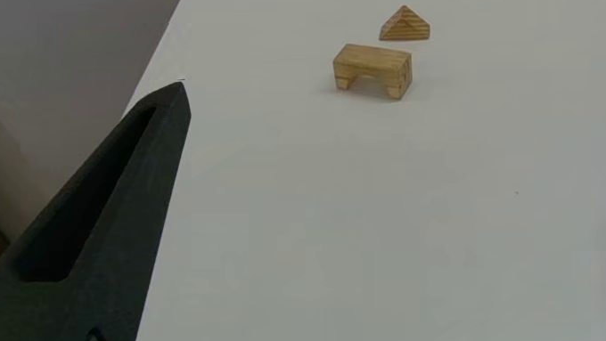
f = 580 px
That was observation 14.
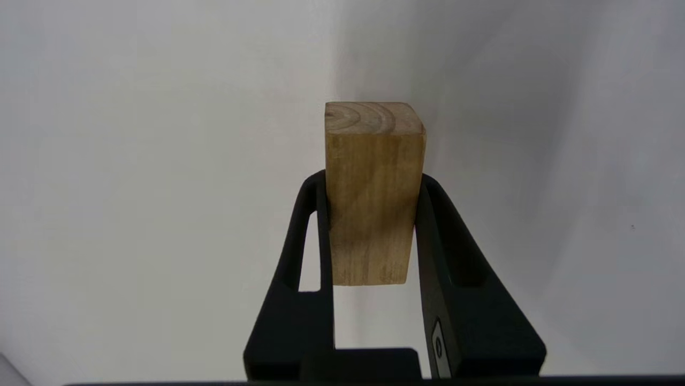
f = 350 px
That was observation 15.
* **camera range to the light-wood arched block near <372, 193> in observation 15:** 10.8 centimeters.
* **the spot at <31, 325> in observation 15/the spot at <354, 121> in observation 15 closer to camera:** The spot at <354, 121> in observation 15.
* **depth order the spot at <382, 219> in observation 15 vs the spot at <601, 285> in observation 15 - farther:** The spot at <601, 285> in observation 15.
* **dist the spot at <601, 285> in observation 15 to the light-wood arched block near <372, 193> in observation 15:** 14.7 centimeters.
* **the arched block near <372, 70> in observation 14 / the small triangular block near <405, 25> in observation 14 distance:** 9.3 centimeters.
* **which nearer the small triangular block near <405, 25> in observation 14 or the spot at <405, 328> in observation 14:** The spot at <405, 328> in observation 14.
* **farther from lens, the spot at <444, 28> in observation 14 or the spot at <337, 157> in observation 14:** The spot at <444, 28> in observation 14.
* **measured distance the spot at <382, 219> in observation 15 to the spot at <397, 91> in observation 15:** 5.9 centimeters.
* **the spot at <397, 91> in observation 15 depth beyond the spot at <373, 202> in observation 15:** 3.2 centimeters.
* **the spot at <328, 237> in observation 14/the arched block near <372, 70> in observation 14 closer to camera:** The spot at <328, 237> in observation 14.
